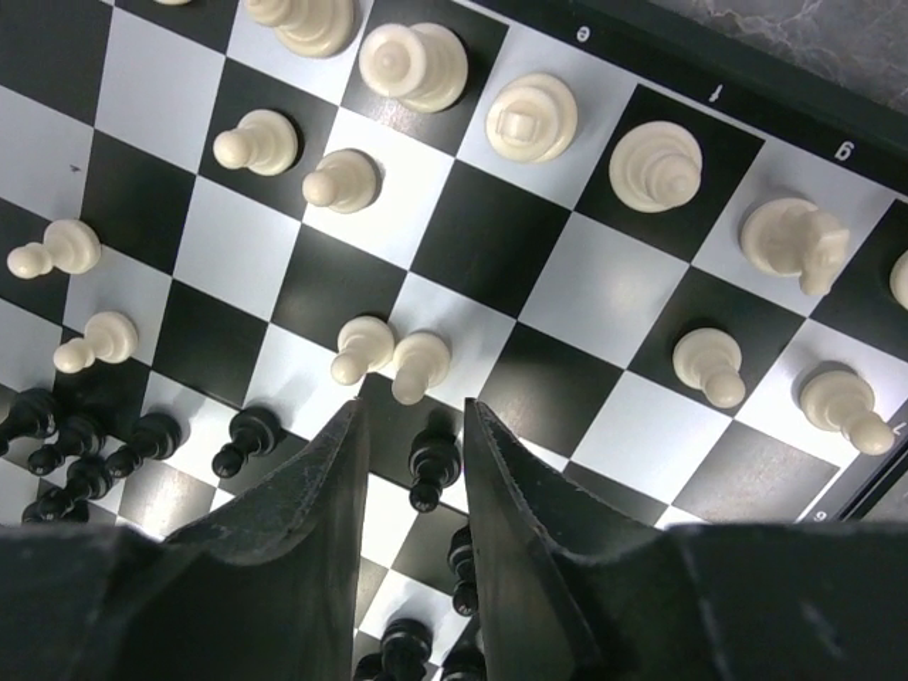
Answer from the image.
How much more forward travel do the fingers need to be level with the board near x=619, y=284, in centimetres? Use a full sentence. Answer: Counting only the direction the gripper points, the board near x=619, y=284 is ahead of the jaw tips by 2.7 centimetres.
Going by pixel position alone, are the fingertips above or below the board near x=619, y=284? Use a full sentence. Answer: In the photo, the fingertips are below the board near x=619, y=284.
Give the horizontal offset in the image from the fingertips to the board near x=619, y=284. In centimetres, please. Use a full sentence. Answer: The left/right displacement of the board near x=619, y=284 relative to the tool tip is 5.2 centimetres right.
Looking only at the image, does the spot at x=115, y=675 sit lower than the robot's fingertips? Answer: Yes.
